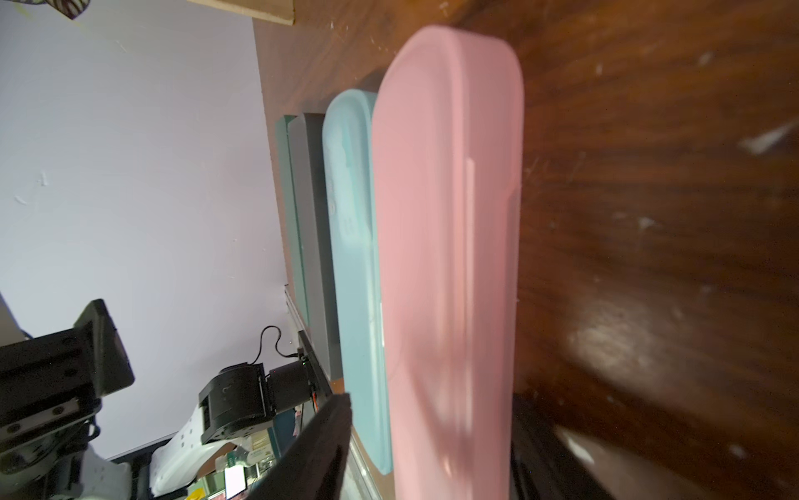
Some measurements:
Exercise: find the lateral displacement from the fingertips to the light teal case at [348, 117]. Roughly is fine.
0.03 m left.
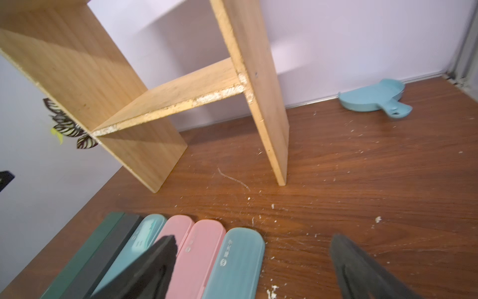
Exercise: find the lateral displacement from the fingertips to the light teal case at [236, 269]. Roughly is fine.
0.02 m left.
